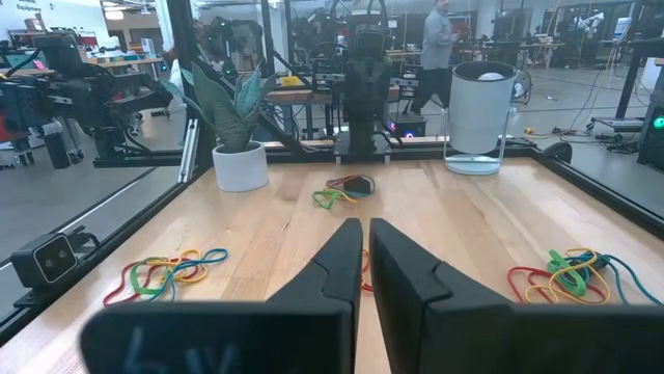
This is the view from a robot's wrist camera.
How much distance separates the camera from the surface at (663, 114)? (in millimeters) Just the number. 3012
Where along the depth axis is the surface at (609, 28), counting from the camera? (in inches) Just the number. 158.9
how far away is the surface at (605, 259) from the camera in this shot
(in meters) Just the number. 0.360
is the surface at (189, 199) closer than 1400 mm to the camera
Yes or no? yes
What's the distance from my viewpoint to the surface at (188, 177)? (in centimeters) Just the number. 68.9
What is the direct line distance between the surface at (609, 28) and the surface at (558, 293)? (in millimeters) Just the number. 5247
